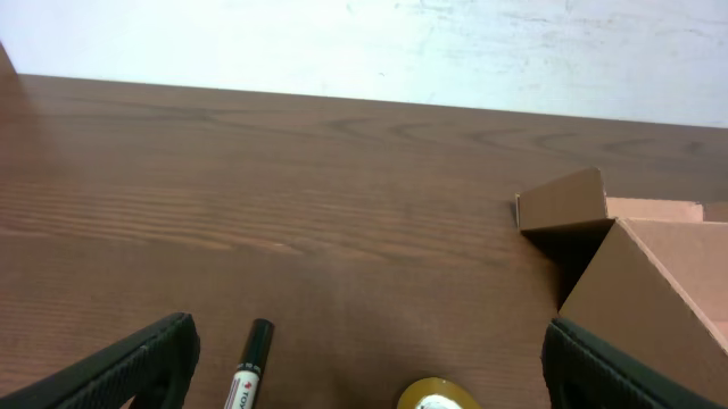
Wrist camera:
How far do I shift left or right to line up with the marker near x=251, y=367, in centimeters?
Roughly 7.2 centimeters to the left.
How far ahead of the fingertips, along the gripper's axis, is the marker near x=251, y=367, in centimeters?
The marker near x=251, y=367: 9.1 centimeters.
